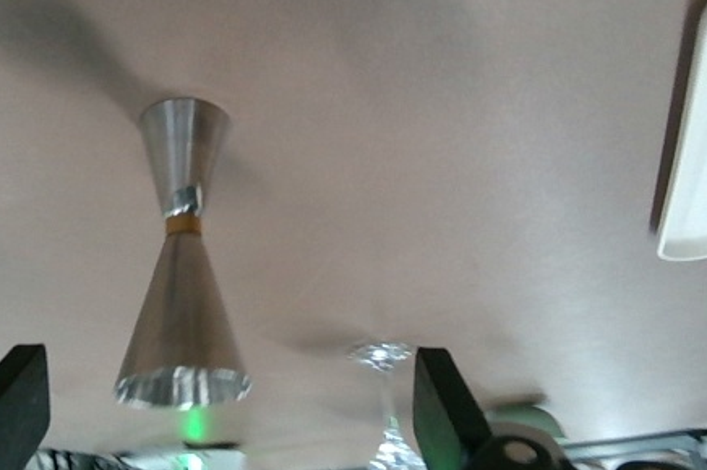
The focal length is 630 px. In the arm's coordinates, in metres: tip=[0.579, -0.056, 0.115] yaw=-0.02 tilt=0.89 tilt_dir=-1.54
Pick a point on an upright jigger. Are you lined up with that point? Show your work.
Upright jigger: pixel (180, 256)
Spot straight below the gripper: (215, 36)
Gap right in the picture ≈ -0.020 m
Gap up in the picture ≈ -0.049 m
Picture right, in the arm's axes = (cos(yaw), sin(yaw)) = (cos(-0.02), sin(-0.02)) = (1.000, -0.020)
Picture up, in the arm's axes = (-sin(yaw), cos(yaw)) = (0.020, 1.000)
Move = gap right × picture right + gap up × picture up = -0.020 × (1.000, -0.020) + (-0.049) × (0.020, 1.000) = (-0.021, -0.049) m
New position = tip + move = (0.579, -0.056) + (-0.021, -0.049) = (0.558, -0.105) m
Length of the move = √((-0.021)² + (-0.049)²) = 0.053 m
Lined up (within 0.02 m)? 0.053 ≥ 0.02, so no
